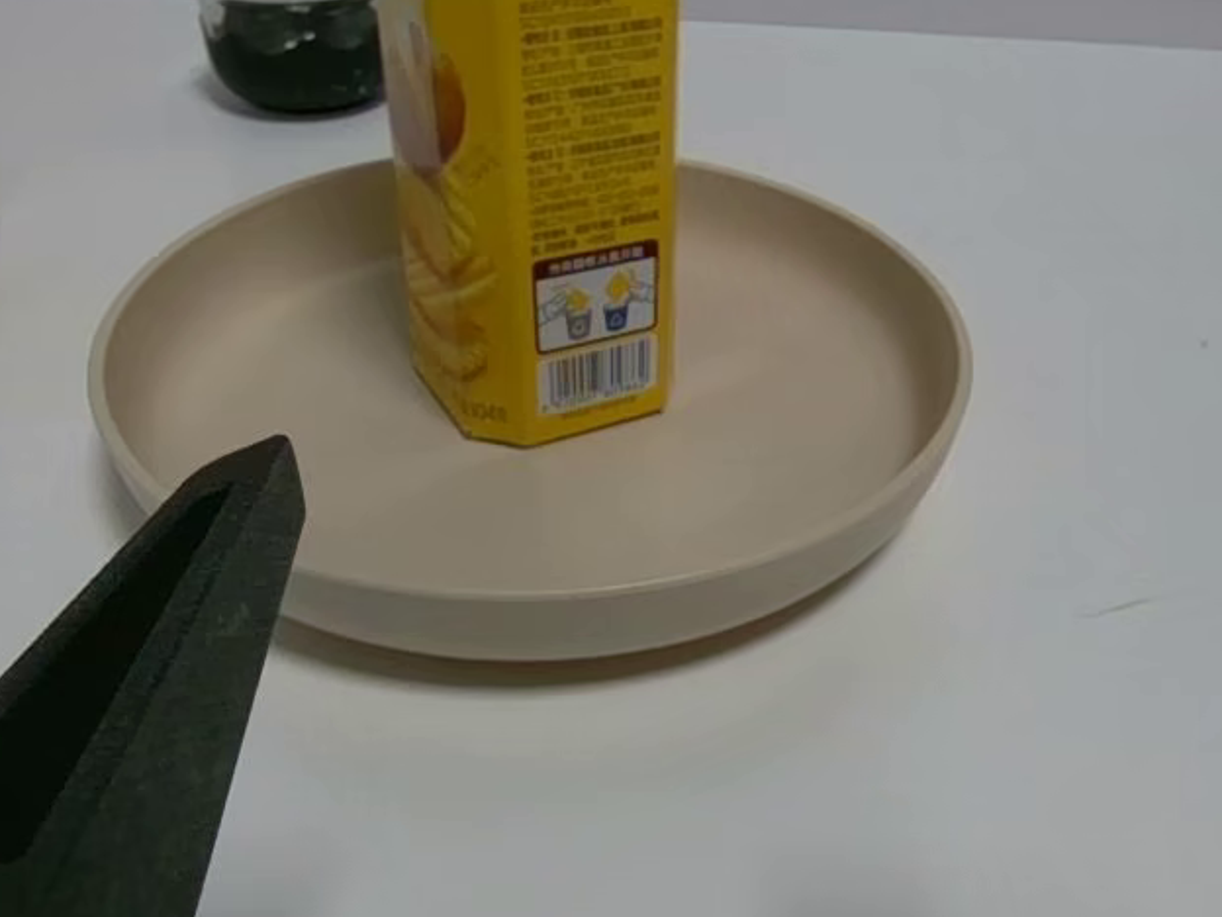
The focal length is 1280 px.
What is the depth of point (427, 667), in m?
0.274
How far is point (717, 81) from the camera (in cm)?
57.9
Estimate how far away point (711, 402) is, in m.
0.350
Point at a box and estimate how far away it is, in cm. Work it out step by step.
Position in the image: (535, 151)
Edge pixels: (392, 133), (674, 133)
Size in the image = 674 - 392 = 282 px
Actual size: about 6.4 cm
Depth = focal length * actual size / size in the image = 1280 * 6.4 / 282 = 29.0 cm
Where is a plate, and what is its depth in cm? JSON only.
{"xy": [780, 463], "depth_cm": 32.7}
